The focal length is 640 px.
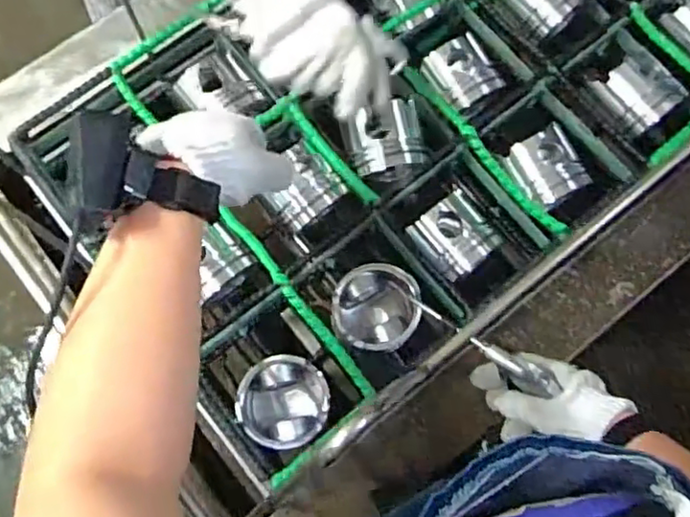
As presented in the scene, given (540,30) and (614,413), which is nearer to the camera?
(614,413)

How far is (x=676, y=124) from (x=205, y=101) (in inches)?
22.54

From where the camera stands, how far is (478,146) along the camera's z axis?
0.711 m

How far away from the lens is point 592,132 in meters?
0.757

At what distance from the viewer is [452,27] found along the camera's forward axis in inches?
32.16

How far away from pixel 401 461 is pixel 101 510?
1.332 ft

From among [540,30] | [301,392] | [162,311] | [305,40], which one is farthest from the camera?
[540,30]

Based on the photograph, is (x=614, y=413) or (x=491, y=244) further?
(x=491, y=244)

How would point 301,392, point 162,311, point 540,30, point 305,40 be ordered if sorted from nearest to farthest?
point 162,311
point 305,40
point 301,392
point 540,30

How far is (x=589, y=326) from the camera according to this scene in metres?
0.726

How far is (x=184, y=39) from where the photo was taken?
2.446 ft

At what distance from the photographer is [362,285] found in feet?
2.310

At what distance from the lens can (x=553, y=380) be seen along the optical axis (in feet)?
2.014

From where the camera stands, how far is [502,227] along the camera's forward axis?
0.786 m

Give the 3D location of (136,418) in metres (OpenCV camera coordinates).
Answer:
(-0.118, 0.091, 0.365)

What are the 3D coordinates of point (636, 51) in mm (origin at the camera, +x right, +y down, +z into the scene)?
(346, -246, 764)

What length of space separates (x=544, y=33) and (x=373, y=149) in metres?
0.266

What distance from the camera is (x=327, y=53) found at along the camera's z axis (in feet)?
1.877

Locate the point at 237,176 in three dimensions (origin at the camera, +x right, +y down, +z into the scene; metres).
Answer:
(-0.075, -0.057, 0.448)

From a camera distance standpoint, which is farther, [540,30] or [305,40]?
[540,30]

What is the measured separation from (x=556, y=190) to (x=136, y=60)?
1.667 ft

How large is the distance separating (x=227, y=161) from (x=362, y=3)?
0.446 metres

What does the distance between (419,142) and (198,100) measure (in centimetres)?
26.0
